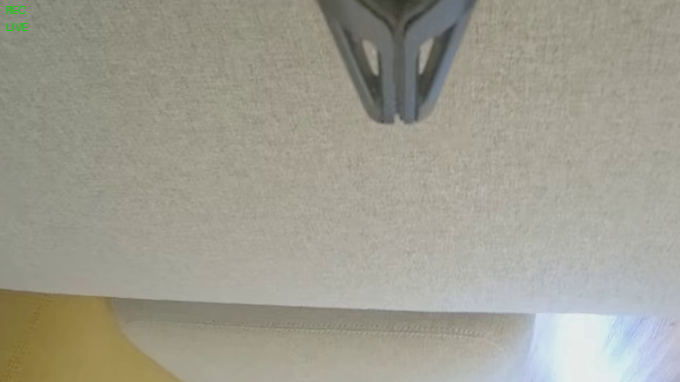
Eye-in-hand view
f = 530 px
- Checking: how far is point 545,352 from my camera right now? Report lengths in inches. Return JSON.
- {"result_in": 63.2}
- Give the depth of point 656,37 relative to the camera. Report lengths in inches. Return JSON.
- {"result_in": 7.6}
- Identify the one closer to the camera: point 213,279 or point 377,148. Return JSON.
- {"result": "point 377,148"}
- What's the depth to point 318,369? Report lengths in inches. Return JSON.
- {"result_in": 28.0}
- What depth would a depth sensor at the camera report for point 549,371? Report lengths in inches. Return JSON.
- {"result_in": 69.0}
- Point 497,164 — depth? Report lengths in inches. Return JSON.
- {"result_in": 10.6}
